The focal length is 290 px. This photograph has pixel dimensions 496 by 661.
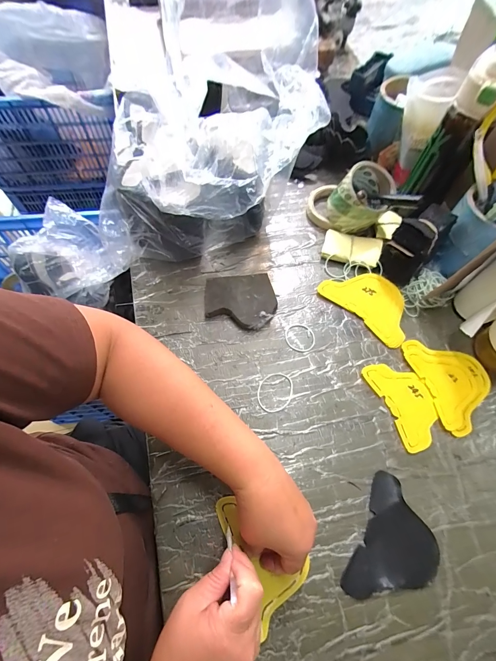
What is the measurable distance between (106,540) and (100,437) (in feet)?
0.72

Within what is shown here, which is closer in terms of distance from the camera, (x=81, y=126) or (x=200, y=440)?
(x=200, y=440)

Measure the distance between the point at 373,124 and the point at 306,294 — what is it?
0.35 m

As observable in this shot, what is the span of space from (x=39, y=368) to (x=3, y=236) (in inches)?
32.19

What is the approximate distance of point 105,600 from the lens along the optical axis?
0.18 meters

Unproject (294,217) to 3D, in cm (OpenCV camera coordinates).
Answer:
(8.2, -19.1, 57.8)

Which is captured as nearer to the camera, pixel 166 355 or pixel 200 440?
pixel 200 440

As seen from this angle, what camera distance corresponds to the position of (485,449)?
1.224 feet

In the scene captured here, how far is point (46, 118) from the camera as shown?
111.1 cm

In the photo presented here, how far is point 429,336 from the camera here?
45.7 centimetres

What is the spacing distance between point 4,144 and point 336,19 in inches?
44.04

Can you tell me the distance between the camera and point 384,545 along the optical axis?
307 millimetres

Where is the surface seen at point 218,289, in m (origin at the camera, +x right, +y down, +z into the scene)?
(-0.047, -0.054, 0.467)

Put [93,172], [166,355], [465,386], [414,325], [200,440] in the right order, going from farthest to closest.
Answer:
1. [93,172]
2. [414,325]
3. [465,386]
4. [166,355]
5. [200,440]

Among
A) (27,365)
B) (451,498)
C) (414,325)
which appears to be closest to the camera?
(27,365)

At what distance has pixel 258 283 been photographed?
477 millimetres

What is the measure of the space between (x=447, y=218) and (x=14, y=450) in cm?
58.2

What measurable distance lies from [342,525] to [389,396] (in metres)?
0.18

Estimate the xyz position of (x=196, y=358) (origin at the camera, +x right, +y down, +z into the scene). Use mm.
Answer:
(-77, 48, 423)

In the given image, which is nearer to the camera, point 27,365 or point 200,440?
point 27,365

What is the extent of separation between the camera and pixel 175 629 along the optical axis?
203 millimetres

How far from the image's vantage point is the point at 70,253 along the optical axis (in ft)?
2.45

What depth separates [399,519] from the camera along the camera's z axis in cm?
32.4
